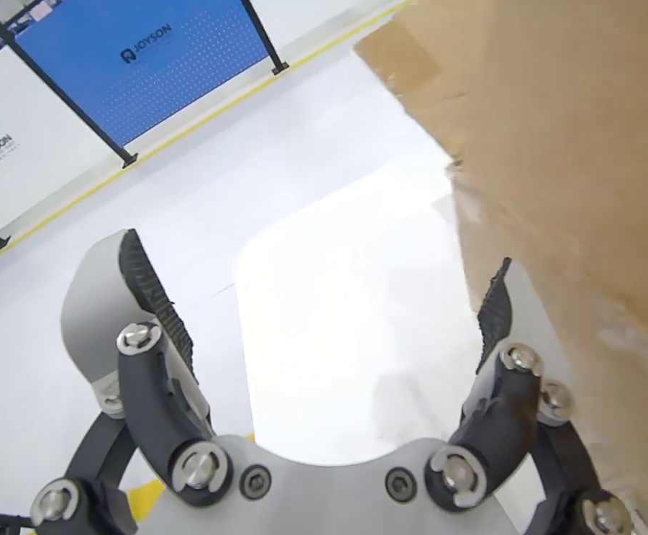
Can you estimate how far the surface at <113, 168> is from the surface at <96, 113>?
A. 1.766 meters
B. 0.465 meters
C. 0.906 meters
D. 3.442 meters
B. 0.465 meters

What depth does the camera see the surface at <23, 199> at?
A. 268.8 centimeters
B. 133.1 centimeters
A. 268.8 centimeters

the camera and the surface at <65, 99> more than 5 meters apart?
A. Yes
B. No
B. No

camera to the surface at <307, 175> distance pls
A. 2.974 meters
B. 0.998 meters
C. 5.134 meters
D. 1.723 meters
D. 1.723 meters

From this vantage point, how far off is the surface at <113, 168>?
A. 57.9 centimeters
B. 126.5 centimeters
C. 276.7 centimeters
C. 276.7 centimeters

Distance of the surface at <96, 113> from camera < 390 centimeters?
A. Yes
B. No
A. Yes

